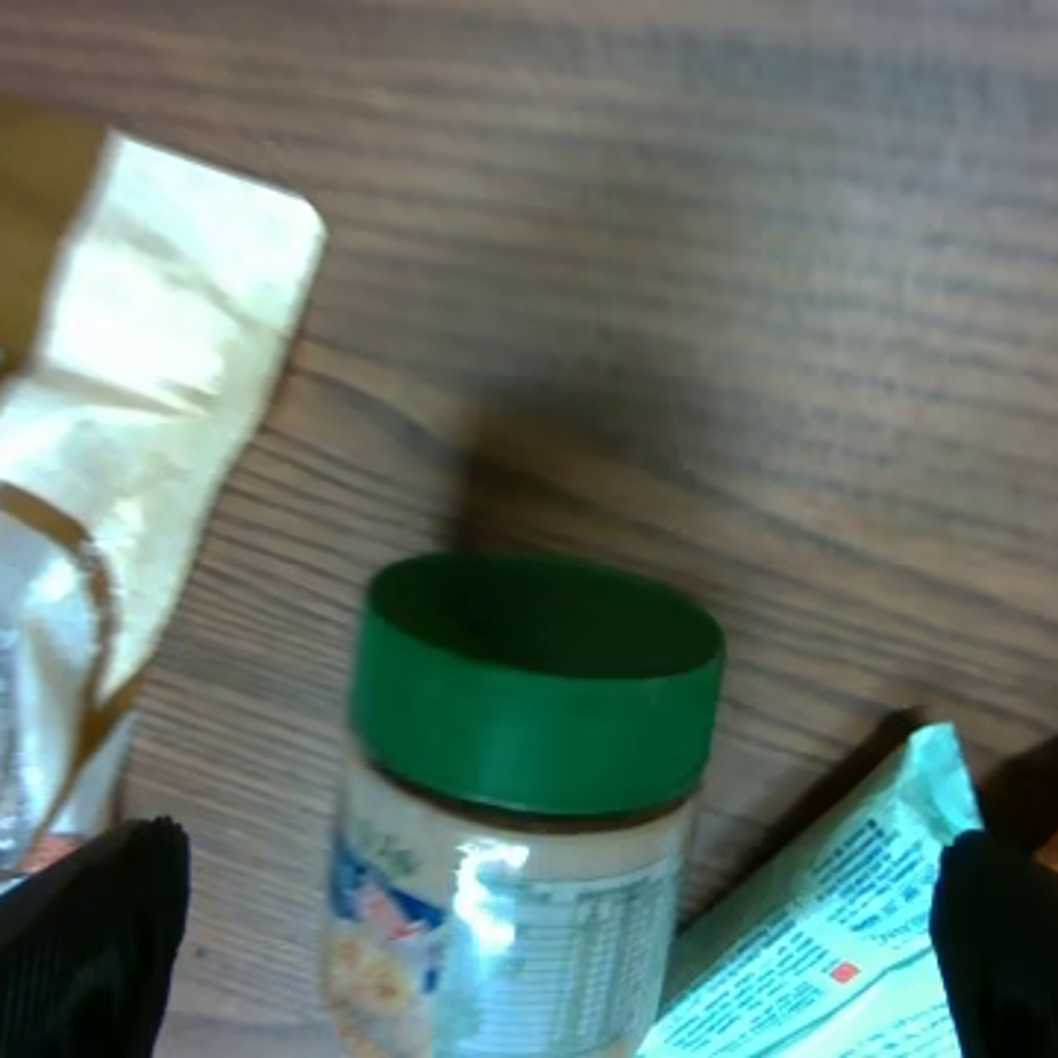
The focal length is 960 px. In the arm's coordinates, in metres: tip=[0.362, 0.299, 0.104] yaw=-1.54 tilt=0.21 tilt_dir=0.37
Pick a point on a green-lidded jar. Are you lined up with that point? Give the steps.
Green-lidded jar: pixel (536, 677)
Where the gripper would land: (587, 690)
Gap right in the image ≈ -0.007 m
Gap up in the image ≈ 0.003 m
Image right, in the arm's axes = (cos(yaw), sin(yaw)) = (cos(-1.54), sin(-1.54)) = (0.031, -1.000)
Image up, in the arm's axes = (-sin(yaw), cos(yaw)) = (1.000, 0.031)
Move = gap right × image right + gap up × image up = -0.007 × (0.031, -1.000) + 0.003 × (1.000, 0.031) = (0.003, 0.007) m
New position = tip + move = (0.362, 0.299) + (0.003, 0.007) = (0.365, 0.306) m
Distance to move = √(0.003² + 0.007²) = 0.008 m
Lined up (within 0.02 m)? 0.008 < 0.02, so yes
